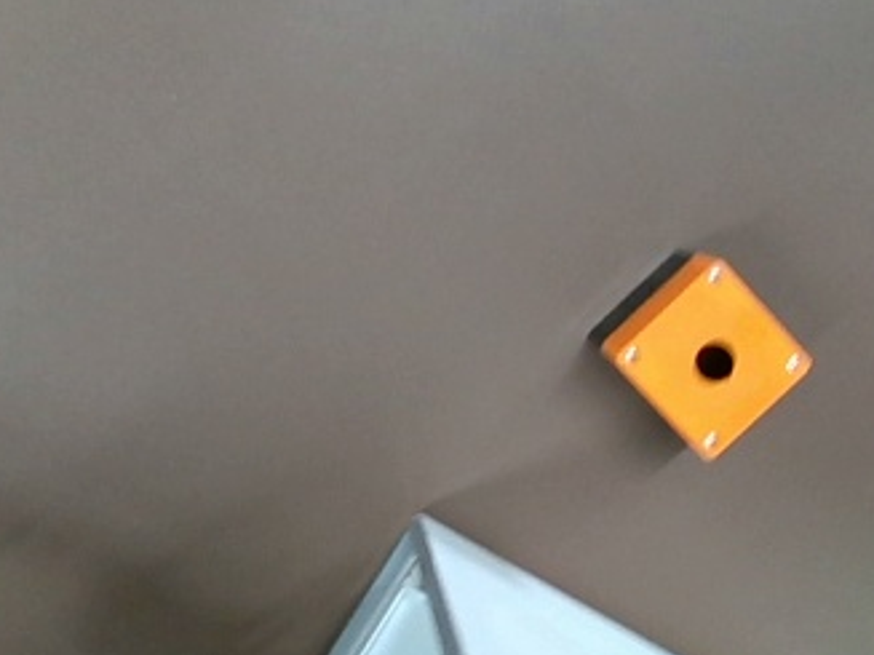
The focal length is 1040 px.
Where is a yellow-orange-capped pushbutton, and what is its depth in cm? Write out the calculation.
Pixel: (696, 343)
Edges: (648, 399), (758, 298)
Size in the image = sqrt((758 - 648)^2 + (399 - 298)^2) = 149 px
Physical size ≈ 7.5 cm
Depth = focal length * physical size / size in the image = 1040 * 7.5 / 149 = 52.3 cm
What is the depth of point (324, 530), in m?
0.585
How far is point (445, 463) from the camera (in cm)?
58.4
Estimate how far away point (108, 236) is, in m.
0.544
